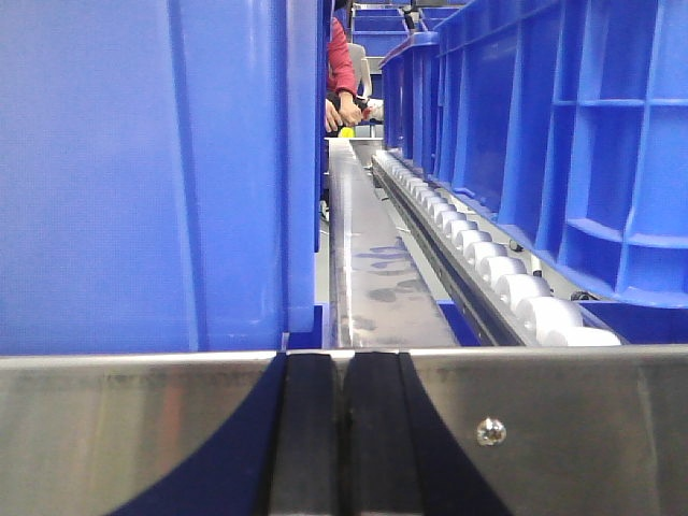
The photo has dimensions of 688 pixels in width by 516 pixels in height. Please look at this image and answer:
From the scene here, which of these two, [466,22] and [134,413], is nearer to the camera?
[134,413]

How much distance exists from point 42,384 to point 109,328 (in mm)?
29

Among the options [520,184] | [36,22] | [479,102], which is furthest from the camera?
[479,102]

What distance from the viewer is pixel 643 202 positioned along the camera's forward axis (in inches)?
9.42

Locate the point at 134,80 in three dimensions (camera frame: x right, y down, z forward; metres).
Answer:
(-0.065, -0.051, 0.176)

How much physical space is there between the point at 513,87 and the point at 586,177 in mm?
101

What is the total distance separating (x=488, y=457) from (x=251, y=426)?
0.123 metres

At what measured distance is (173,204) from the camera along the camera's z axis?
190 mm

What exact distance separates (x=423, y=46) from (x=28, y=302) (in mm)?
523

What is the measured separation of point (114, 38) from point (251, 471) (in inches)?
5.91

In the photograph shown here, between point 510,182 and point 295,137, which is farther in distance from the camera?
point 510,182

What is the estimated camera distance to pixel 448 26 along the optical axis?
50.7cm

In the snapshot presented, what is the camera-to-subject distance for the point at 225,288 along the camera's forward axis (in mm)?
204

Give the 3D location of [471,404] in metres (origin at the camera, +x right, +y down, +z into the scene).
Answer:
(0.047, 0.058, 0.181)

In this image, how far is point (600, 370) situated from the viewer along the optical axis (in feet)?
0.604

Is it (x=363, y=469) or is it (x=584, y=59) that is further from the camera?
(x=584, y=59)

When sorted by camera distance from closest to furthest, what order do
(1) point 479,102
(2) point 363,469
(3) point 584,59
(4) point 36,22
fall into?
(2) point 363,469 → (4) point 36,22 → (3) point 584,59 → (1) point 479,102

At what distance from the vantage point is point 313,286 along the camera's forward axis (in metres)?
0.220

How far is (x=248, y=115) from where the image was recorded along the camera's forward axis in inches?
7.34

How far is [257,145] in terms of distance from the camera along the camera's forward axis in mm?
190

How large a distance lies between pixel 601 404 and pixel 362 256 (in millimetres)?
175

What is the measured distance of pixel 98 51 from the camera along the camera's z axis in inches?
6.78

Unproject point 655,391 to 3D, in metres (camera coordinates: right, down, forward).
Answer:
(0.114, 0.055, 0.187)
